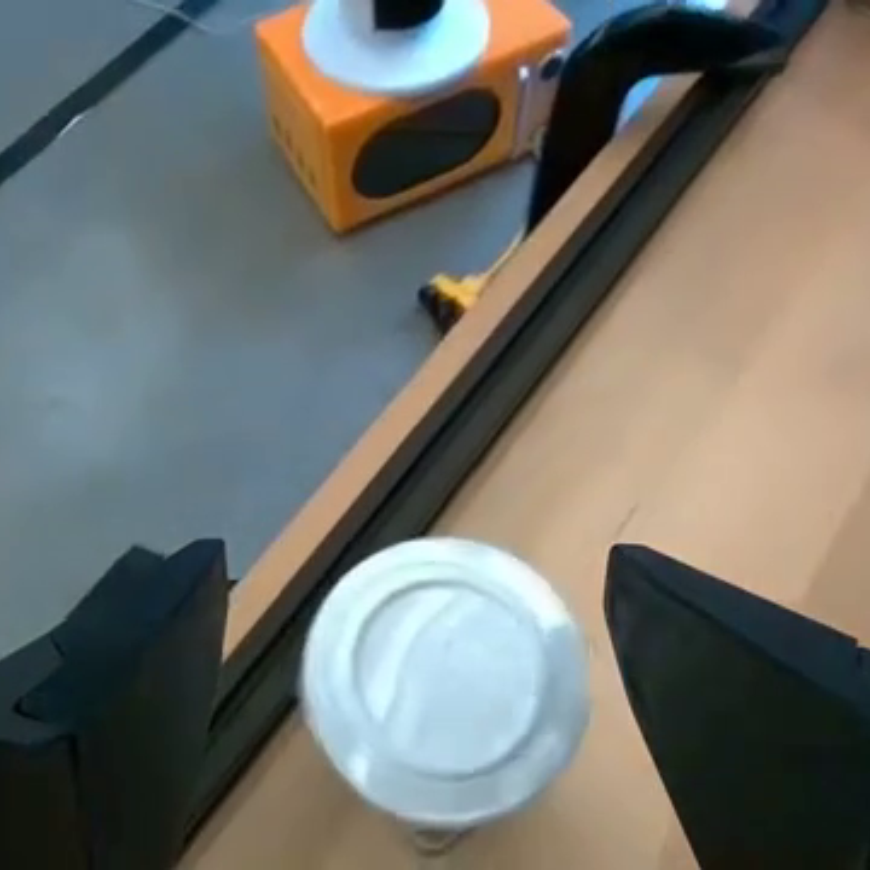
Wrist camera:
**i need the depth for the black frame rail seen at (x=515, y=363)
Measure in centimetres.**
About 25.6 cm from the camera.

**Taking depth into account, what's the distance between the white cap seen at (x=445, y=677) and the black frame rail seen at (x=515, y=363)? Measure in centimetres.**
That's roughly 15.4 cm.

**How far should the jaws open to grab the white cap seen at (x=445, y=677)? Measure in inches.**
About 1.7 in.

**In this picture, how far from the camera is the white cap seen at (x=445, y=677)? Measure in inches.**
Roughly 4.8 in.

